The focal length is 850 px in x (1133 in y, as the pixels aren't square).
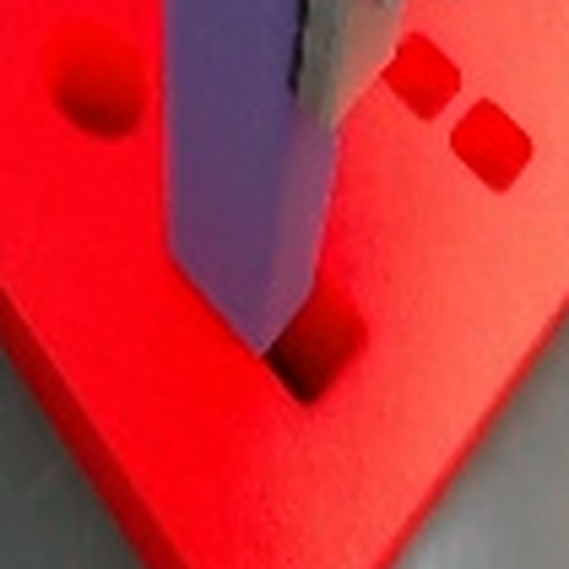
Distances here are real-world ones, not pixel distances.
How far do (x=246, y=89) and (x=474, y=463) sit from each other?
13.7 cm

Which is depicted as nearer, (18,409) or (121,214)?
(121,214)

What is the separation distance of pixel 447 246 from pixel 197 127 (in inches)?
3.20

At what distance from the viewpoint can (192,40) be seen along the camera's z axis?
15.5 cm

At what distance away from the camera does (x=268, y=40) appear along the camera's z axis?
13.9 centimetres

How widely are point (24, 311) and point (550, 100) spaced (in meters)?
0.15

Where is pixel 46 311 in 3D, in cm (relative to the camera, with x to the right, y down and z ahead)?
(-5.8, 0.5, 20.5)

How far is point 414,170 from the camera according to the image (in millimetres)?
231

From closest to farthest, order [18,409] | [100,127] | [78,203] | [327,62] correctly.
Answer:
[327,62] < [78,203] < [18,409] < [100,127]

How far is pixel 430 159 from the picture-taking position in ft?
0.77

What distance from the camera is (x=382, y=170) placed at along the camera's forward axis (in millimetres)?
230

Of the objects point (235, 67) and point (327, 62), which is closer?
point (327, 62)

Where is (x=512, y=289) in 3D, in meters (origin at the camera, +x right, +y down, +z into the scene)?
(0.057, 0.000, 0.221)

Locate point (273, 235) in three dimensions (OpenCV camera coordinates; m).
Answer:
(-0.002, -0.008, 0.171)

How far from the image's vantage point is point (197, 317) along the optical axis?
20.9cm

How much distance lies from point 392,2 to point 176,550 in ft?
0.35

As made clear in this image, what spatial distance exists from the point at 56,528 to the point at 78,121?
0.310 feet

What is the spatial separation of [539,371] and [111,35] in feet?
0.49

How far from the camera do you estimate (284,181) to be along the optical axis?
159 millimetres

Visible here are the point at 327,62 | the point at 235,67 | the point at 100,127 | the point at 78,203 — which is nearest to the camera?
the point at 327,62

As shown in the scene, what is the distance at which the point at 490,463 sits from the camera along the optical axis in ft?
0.84

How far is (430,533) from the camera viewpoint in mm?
247

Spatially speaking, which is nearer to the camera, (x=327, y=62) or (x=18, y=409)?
(x=327, y=62)
